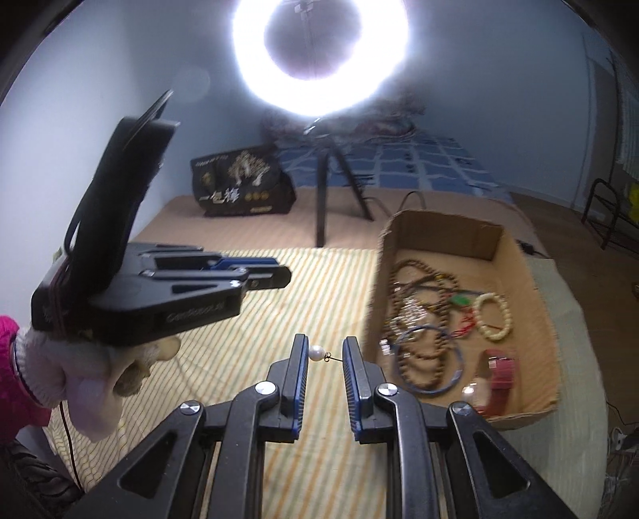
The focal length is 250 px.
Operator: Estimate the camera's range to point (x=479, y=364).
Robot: 7 inches.
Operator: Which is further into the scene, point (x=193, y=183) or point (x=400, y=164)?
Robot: Point (x=400, y=164).
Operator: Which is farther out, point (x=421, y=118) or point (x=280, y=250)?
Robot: Point (x=421, y=118).
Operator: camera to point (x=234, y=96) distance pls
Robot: 31 inches.
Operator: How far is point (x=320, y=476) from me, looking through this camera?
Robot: 6 inches.
